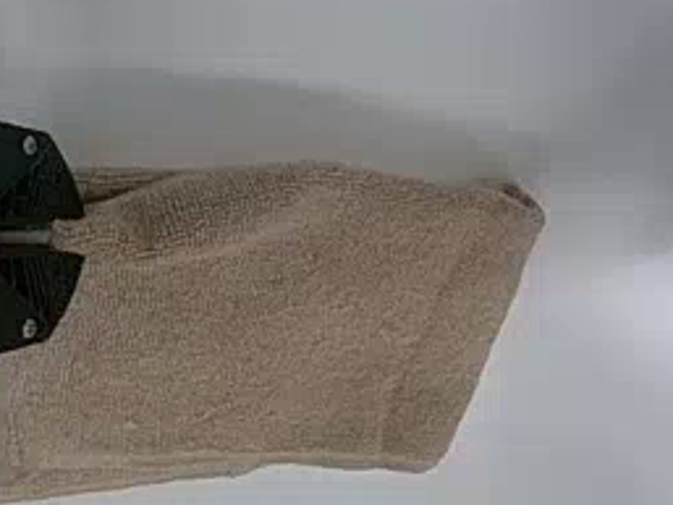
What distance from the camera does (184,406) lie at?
10.13 inches

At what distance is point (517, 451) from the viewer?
41.9 centimetres

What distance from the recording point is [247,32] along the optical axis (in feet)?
0.672

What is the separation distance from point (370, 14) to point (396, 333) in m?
0.148

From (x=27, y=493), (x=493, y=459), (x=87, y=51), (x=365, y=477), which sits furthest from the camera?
(x=493, y=459)

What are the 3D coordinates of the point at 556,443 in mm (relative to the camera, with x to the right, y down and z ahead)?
(158, 139, 435)

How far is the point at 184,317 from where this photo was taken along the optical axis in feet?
0.774

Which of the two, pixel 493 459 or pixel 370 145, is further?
pixel 493 459

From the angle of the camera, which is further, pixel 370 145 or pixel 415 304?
pixel 415 304

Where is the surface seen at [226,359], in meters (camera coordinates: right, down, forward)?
(-0.050, 0.048, 0.255)

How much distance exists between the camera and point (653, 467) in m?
0.520

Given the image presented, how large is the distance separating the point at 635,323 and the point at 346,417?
0.221 m

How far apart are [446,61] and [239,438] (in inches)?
7.83

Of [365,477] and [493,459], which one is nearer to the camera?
[365,477]

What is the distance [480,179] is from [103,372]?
19.6cm

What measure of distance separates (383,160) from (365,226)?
0.108ft

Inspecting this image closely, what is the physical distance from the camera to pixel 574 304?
0.364 metres

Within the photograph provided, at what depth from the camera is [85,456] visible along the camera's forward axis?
246 millimetres

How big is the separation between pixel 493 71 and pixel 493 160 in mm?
44

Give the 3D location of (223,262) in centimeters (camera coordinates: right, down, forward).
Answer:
(-4.7, 0.4, 23.1)

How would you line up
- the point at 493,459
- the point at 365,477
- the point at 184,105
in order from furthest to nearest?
1. the point at 493,459
2. the point at 365,477
3. the point at 184,105

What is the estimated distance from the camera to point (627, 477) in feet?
1.670

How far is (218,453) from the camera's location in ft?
0.902
